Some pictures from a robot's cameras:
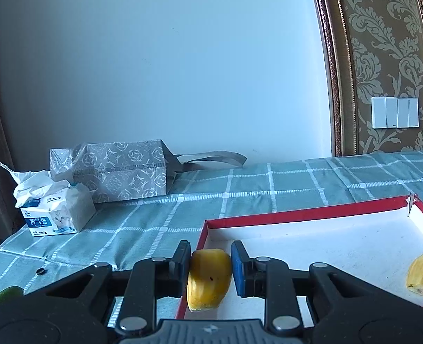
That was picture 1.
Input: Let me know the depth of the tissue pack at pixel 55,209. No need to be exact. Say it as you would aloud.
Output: Forty-two centimetres.
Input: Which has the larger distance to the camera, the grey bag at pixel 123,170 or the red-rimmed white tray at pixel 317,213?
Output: The grey bag.
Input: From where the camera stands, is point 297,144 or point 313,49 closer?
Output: Point 313,49.
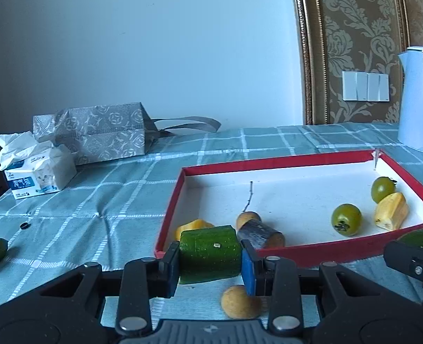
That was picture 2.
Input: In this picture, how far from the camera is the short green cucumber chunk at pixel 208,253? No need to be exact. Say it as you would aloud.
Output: Thirteen centimetres.
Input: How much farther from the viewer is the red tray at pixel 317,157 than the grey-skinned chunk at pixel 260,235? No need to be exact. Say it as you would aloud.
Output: Fifteen centimetres.
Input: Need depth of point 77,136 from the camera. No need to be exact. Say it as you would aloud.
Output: Fifty-four centimetres.
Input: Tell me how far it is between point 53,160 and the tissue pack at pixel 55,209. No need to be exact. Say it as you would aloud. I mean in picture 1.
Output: Eighteen centimetres.
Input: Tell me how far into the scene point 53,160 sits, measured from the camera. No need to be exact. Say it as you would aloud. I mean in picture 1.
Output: Fifty-four centimetres.
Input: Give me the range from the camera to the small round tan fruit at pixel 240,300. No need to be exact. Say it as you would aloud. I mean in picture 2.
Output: Seventeen centimetres.
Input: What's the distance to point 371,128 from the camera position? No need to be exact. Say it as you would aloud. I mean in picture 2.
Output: Fifty-nine centimetres.
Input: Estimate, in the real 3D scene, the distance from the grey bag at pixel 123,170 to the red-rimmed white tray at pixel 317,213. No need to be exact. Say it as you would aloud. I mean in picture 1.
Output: Forty centimetres.
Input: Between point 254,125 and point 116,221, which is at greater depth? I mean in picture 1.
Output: Point 254,125.
